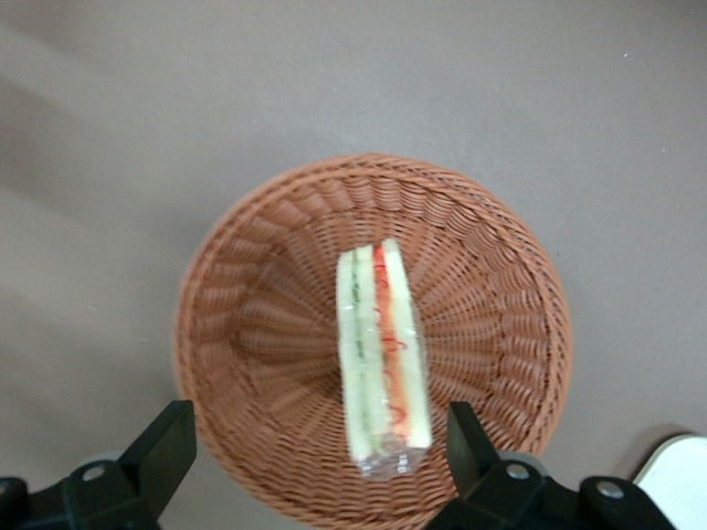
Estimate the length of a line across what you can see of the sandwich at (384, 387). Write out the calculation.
Actual size: about 15.6 cm
Opposite edges: (372, 246), (393, 476)
Apparent size = sqrt((393 - 372)^2 + (476 - 246)^2) = 231 px
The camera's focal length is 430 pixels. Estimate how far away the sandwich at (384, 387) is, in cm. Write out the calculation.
Distance = focal length * actual size / apparent size = 430 * 15.6 / 231 = 29.0 cm
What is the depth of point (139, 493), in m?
0.112
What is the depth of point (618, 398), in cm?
36.5
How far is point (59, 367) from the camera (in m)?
0.388
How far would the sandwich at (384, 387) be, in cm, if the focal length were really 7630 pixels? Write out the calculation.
Distance = focal length * actual size / apparent size = 7630 * 15.6 / 231 = 515.3 cm
